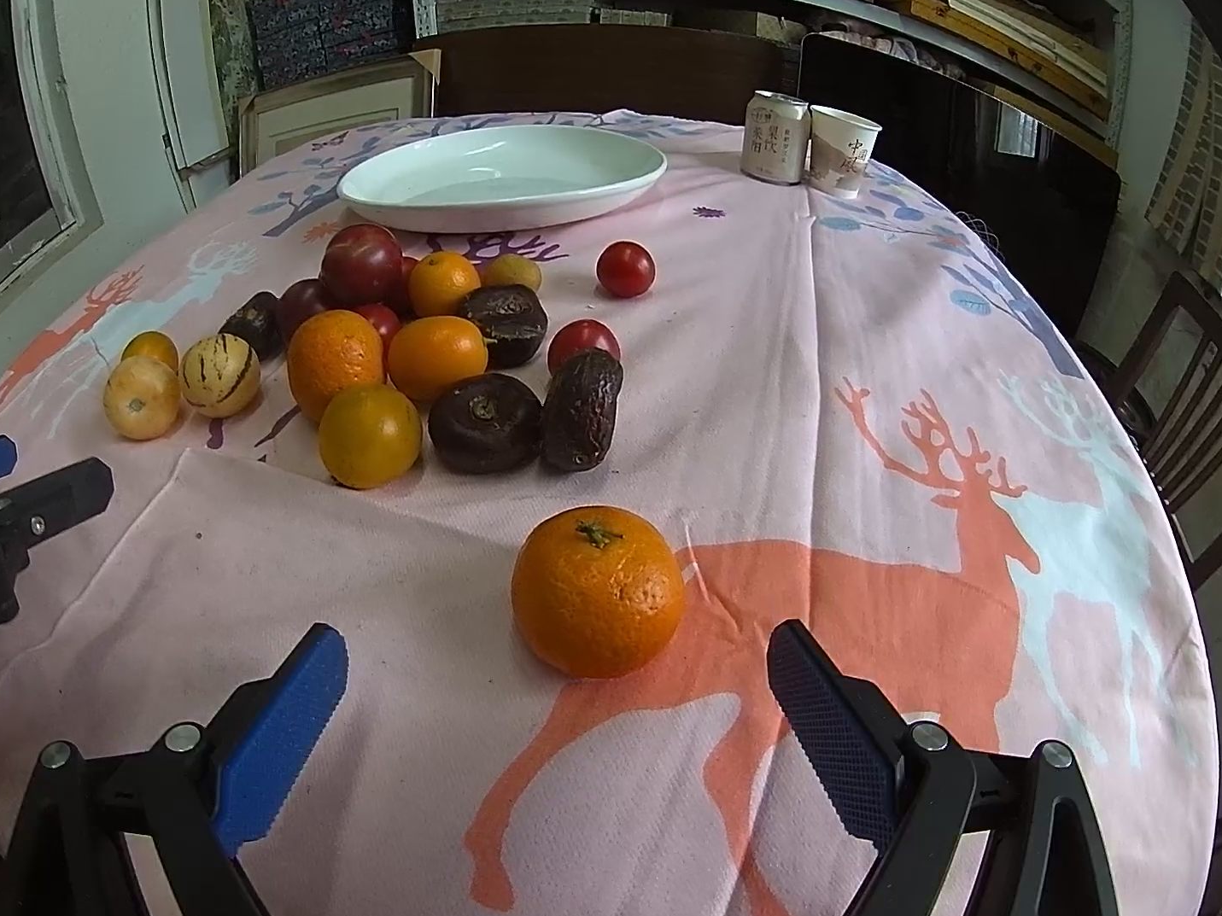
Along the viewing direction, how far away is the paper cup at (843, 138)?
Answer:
Depth: 356 millimeters.
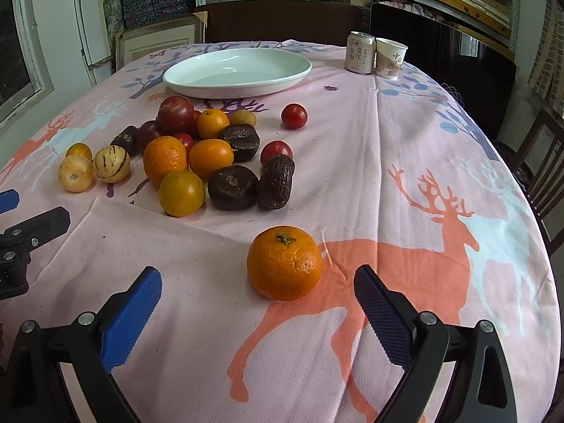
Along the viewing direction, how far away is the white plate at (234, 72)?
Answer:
Depth: 413 millimeters.
